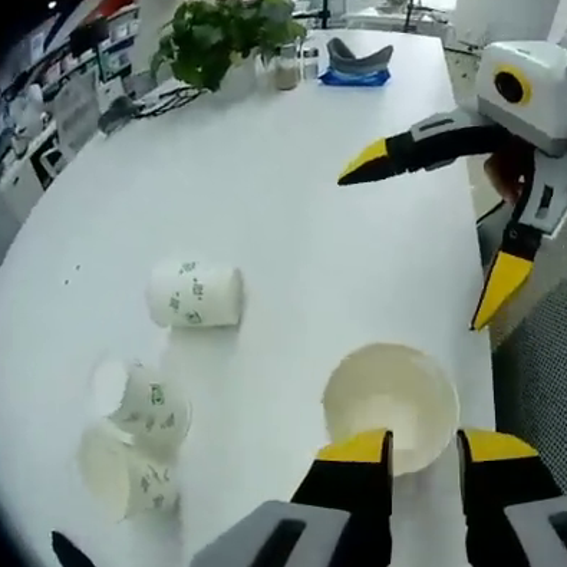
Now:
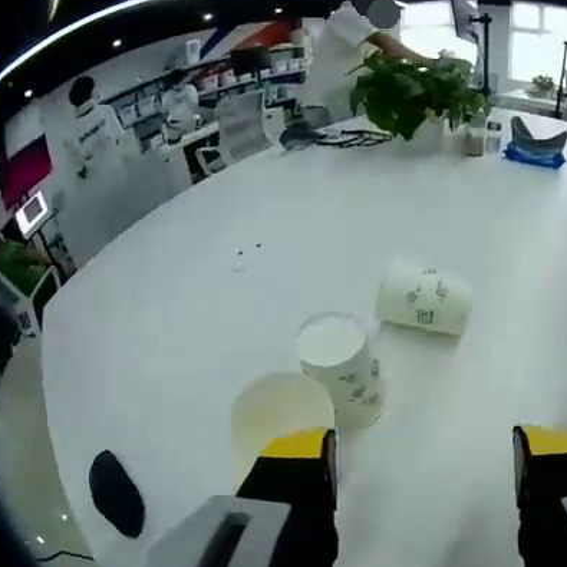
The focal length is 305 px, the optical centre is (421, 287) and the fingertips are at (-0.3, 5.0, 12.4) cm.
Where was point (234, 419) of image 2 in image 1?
[80, 482]
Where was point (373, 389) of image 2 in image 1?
[165, 413]
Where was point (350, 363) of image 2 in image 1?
[125, 406]
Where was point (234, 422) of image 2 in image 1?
[81, 485]
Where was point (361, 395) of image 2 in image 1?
[154, 424]
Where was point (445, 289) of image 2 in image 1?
[201, 286]
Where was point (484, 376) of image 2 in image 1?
[269, 363]
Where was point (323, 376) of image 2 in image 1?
[116, 421]
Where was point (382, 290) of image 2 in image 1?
[150, 301]
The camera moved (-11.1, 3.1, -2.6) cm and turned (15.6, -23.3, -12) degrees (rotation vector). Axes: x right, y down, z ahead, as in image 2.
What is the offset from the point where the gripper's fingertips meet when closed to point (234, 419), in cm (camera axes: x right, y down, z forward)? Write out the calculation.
In image 1: (80, 482)
Lens distortion: too large to triangulate
Estimated depth ≈ 15.4 cm
Right of the camera ≈ -11.9 cm
Down from the camera ≈ 8.4 cm
From the fingertips = (right, down, depth) − fingertips = (-11.9, 8.4, 15.4) − (-0.3, 5.0, 12.4) = (-11.6, 3.4, 3.0) cm
Between the fingers? no
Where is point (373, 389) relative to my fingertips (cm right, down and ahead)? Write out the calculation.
In image 1: (165, 413)
Lens distortion: too large to triangulate
Estimated depth ≈ 22.5 cm
Right of the camera ≈ -3.7 cm
Down from the camera ≈ 7.9 cm
From the fingertips = (right, down, depth) − fingertips = (-3.7, 7.9, 22.5) − (-0.3, 5.0, 12.4) = (-3.4, 2.9, 10.1) cm
Between the fingers? no
